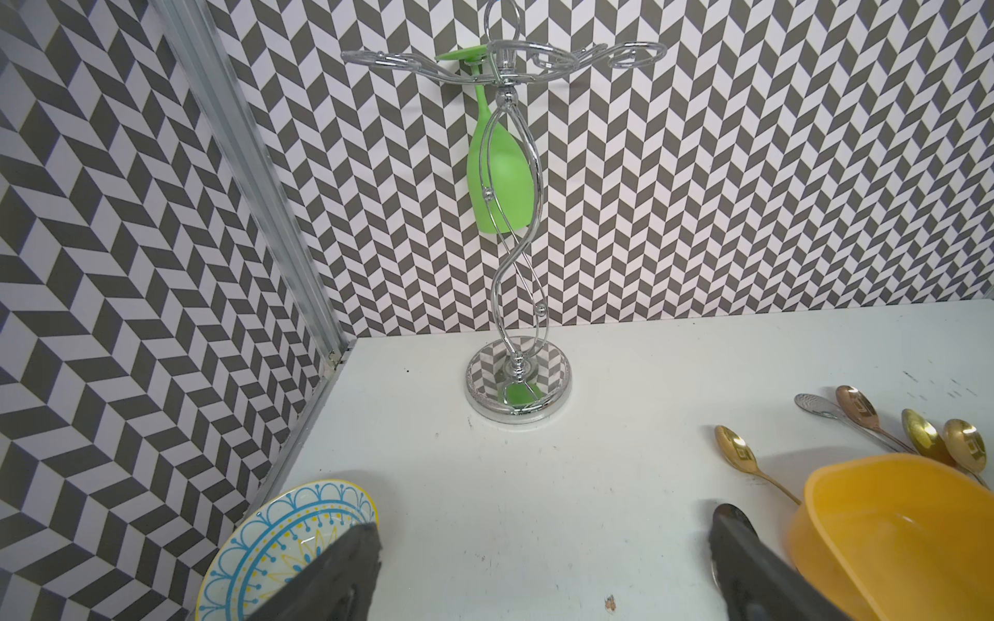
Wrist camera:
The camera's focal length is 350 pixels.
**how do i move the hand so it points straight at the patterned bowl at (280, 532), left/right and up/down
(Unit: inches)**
Adjust 8.4 inches left and 7.4 inches down.

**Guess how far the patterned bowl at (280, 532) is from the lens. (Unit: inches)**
It's 11.7 inches away.

